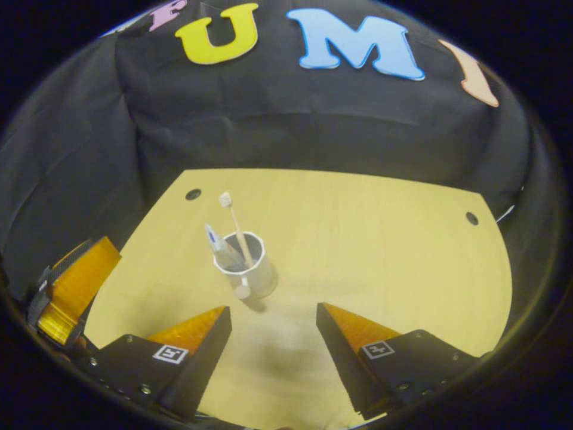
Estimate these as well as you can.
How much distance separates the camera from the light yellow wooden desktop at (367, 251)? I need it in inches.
14.3
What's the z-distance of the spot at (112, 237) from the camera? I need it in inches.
21.6
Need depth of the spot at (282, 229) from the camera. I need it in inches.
16.4
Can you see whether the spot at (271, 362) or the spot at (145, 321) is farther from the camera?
spot at (145, 321)
